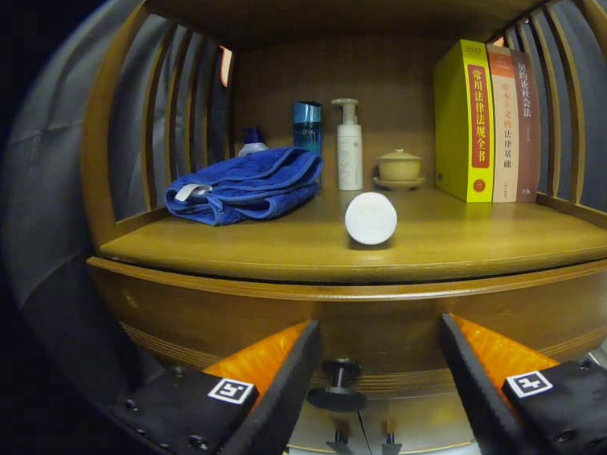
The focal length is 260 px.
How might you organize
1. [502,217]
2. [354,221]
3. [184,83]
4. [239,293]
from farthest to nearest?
[184,83] → [502,217] → [354,221] → [239,293]

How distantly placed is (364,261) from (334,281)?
0.023 m

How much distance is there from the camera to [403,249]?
6.72 inches

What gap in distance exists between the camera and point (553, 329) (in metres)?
0.107

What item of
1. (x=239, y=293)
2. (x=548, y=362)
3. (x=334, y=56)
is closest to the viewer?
(x=548, y=362)

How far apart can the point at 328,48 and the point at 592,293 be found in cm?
58.5

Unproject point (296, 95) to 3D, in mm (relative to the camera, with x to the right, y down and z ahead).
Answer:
(-31, -289, 452)

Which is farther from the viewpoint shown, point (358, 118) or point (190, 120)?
point (358, 118)

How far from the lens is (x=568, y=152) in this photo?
0.623ft

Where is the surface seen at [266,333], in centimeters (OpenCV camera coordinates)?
(-2.8, 7.6, 15.6)

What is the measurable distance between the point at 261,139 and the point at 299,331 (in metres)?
0.428

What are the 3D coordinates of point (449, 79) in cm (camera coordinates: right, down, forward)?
(20.1, -26.1, 29.0)

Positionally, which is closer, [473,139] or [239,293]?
[239,293]

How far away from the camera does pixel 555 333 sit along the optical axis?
10.7 centimetres

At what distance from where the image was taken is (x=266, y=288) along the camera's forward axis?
0.156 metres

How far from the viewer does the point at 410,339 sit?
0.133 meters

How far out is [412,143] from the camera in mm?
431

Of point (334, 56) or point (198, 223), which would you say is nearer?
point (198, 223)

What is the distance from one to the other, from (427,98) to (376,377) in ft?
1.635

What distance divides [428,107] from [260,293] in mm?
461

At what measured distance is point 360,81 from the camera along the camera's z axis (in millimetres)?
415

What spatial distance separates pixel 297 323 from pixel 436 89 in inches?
18.69

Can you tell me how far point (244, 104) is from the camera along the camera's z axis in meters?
0.480
